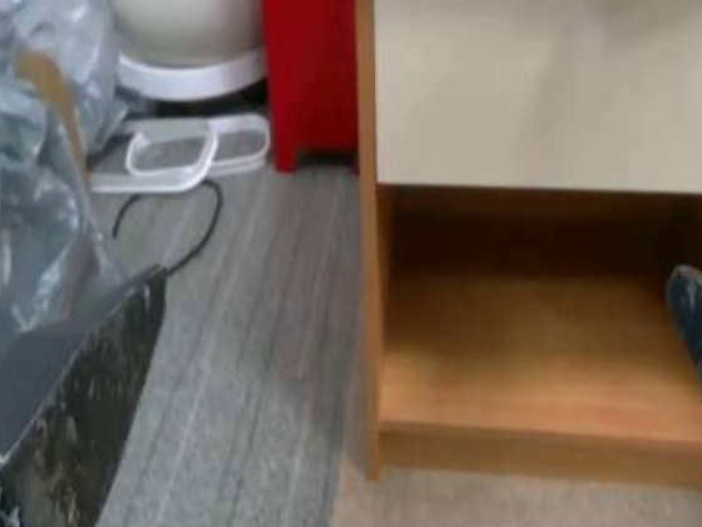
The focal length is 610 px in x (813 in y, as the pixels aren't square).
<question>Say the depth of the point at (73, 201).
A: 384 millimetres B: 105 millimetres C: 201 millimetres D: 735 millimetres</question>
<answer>D</answer>
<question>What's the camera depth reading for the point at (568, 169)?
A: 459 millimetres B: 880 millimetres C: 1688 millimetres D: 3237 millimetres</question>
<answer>A</answer>
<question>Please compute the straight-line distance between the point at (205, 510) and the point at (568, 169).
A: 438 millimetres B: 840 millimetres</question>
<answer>A</answer>
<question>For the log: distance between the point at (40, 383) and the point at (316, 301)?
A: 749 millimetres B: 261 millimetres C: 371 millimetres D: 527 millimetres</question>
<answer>A</answer>
